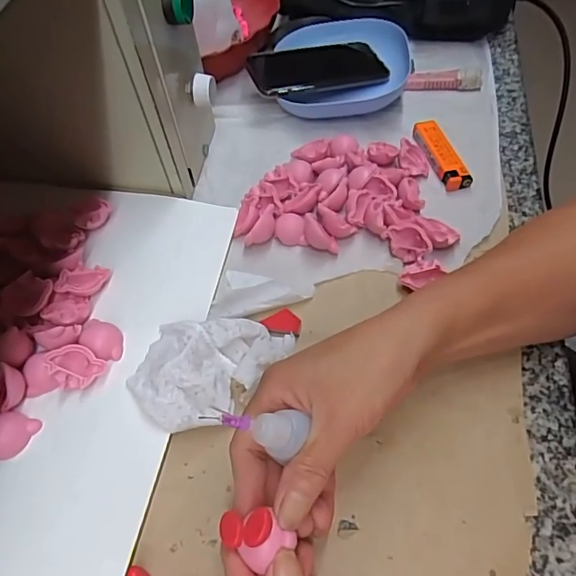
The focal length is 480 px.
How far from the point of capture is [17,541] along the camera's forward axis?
0.285m

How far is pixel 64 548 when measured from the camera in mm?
288

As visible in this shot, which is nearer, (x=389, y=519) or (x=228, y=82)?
(x=389, y=519)

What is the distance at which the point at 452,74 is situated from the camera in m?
0.492

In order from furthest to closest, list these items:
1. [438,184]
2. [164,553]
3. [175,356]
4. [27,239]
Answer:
[438,184]
[27,239]
[175,356]
[164,553]

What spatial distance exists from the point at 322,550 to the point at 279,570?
0.208 feet

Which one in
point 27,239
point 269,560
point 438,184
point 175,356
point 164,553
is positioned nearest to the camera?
point 269,560

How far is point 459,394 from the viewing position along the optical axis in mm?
322

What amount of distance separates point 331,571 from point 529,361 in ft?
0.625

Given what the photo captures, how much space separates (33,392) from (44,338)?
0.037m

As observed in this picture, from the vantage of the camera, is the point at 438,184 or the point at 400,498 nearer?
the point at 400,498

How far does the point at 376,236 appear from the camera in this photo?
0.395 m

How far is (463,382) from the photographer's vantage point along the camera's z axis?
327 mm

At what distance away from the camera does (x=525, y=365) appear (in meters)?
0.332

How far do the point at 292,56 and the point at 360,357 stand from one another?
376 millimetres

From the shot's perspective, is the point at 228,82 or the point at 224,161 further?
the point at 228,82

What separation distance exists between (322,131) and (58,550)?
1.324 feet

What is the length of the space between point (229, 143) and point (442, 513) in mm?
366

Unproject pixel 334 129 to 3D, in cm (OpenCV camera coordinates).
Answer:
(4.6, -15.6, 47.6)

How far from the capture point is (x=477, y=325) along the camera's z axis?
11.28 inches

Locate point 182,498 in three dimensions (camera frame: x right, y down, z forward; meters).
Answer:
(-0.065, 0.130, 0.295)

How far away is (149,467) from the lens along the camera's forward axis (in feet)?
1.006

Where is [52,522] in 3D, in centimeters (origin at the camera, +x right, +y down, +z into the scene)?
(-14.4, 14.3, 29.2)
